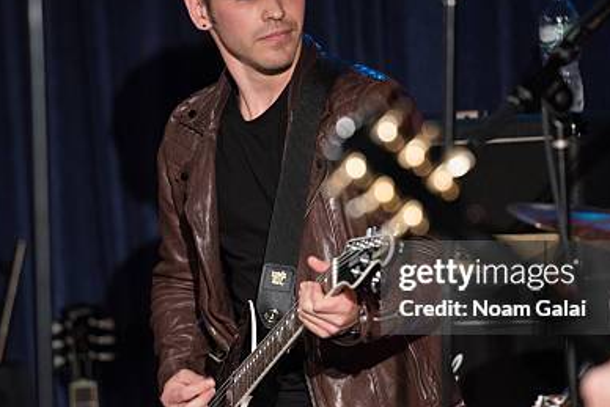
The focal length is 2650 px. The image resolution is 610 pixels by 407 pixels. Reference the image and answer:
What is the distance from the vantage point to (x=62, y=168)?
9.90 meters

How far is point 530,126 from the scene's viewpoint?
7.70m

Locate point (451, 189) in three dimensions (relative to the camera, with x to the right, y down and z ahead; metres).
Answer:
(0.41, -0.04, 7.48)

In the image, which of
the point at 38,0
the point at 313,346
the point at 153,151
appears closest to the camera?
the point at 38,0

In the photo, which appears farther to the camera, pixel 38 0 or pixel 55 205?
pixel 55 205

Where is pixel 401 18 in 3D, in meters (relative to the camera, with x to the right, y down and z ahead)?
(0.34, -0.65, 9.25)

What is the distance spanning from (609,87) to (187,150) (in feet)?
7.53

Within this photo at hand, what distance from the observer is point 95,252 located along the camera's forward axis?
32.5 feet

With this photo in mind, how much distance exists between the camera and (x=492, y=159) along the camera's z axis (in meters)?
7.67

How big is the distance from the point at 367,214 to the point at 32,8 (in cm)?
178

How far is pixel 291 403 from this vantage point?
6410 millimetres

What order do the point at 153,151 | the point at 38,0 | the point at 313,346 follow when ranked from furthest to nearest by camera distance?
the point at 153,151
the point at 313,346
the point at 38,0

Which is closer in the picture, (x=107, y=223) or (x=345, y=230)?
(x=345, y=230)

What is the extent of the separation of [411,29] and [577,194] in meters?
1.81

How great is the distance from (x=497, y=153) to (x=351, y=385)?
164 cm

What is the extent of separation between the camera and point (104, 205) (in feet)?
32.3

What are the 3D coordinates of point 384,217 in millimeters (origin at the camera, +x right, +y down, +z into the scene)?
(195, 35, 6508)

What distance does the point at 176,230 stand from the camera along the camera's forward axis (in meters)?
7.18

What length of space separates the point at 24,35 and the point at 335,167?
12.2 feet

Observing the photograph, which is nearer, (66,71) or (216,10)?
(216,10)

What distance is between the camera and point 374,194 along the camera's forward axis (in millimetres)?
6609

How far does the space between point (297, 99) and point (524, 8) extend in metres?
2.50

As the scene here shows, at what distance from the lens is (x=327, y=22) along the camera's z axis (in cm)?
928
